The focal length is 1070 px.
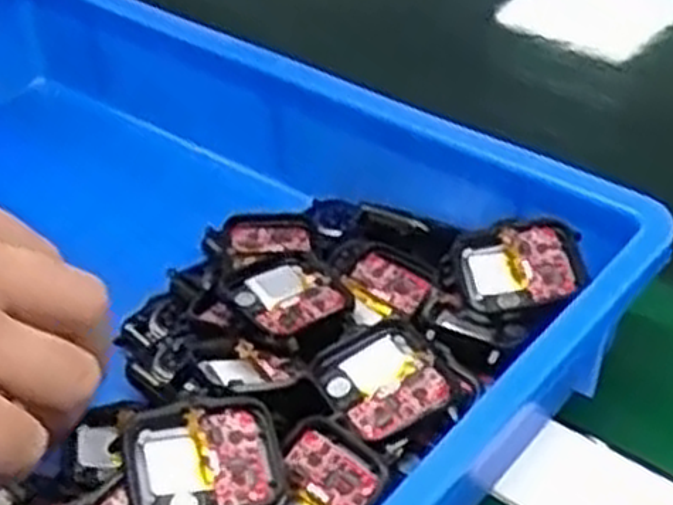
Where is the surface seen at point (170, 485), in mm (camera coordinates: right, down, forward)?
(-46, 65, 298)

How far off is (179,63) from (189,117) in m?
0.026

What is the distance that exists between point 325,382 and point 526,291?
0.258 feet

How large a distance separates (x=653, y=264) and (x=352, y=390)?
4.49 inches

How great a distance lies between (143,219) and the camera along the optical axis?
2.062 ft

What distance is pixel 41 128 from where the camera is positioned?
581mm

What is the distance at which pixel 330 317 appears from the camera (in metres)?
0.369

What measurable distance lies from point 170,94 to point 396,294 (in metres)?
0.178

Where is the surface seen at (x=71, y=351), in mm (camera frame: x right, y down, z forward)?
(-77, 29, 316)

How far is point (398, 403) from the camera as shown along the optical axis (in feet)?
1.059

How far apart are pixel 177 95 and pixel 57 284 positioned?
0.662 ft

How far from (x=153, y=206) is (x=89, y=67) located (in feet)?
0.360

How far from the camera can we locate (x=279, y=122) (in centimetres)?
48.6

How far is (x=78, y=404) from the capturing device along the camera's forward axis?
32.4 cm

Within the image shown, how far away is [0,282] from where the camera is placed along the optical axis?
0.302 m

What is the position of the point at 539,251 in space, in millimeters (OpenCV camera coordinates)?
(71, 0, 374)

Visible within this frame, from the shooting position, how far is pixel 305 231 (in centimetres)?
42.9

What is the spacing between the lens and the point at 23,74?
56.3 cm
